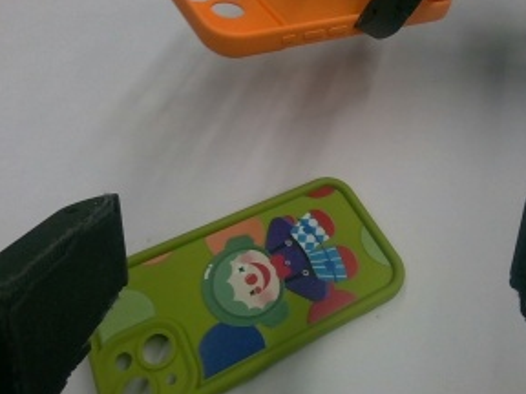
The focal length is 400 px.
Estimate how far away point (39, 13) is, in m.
0.313
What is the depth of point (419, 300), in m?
0.205
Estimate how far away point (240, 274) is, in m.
0.195
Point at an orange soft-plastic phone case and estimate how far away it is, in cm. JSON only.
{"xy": [260, 8], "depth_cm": 20.6}
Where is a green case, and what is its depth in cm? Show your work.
Pixel: (254, 283)
Endpoints: (91, 359), (383, 238)
Apparent span = sqrt((383 - 91)**2 + (359 - 238)**2) = 316 px
Actual span ~ 14.8 cm
Depth = focal length * actual span / apparent span = 400 * 14.8 / 316 = 18.7 cm
